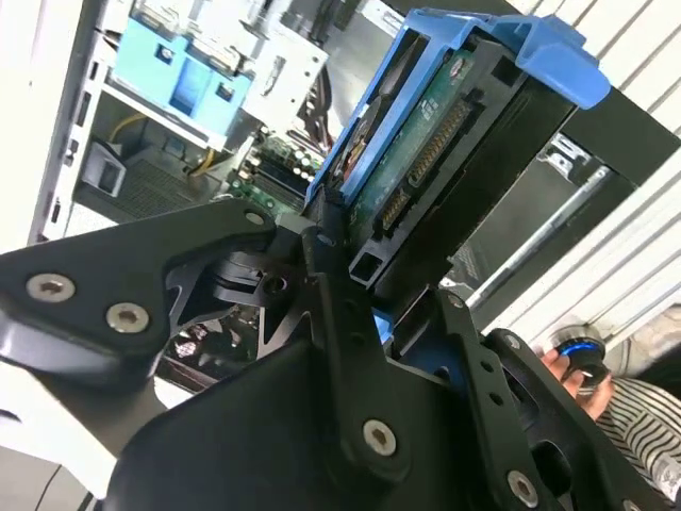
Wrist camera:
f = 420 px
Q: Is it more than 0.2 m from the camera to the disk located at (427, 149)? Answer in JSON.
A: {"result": false}
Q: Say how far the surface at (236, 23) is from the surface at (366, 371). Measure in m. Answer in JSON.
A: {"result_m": 0.255}
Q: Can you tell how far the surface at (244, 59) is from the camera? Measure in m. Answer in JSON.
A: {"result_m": 0.270}
